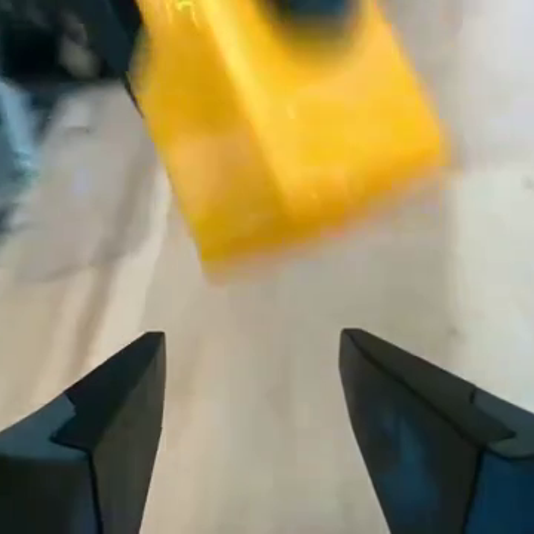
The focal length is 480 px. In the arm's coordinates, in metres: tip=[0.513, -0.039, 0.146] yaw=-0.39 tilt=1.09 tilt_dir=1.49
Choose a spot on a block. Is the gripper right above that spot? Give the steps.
Block: pixel (284, 110)
Where the gripper would land: (396, 482)
Offset right in the image ≈ 0.027 m (measured in the arm's xy plane; from this camera angle, the point appears left of the landing spot)
Offset up in the image ≈ 0.024 m
Image right, in the arm's axes = (cos(yaw), sin(yaw)) = (cos(-0.39), sin(-0.39)) = (0.925, -0.380)
Image up, in the arm's axes = (-sin(yaw), cos(yaw)) = (0.380, 0.925)
Move = offset right * image right + offset up * image up = 0.027 * (0.925, -0.380) + 0.024 * (0.380, 0.925) = (0.034, 0.012) m
Goal = tip + move = (0.513, -0.039) + (0.034, 0.012) = (0.547, -0.027) m
Distance to move = sqrt(0.034^2 + 0.012^2) = 0.036 m
Lined up (within 0.02 m)? 0.036 >= 0.02, so no
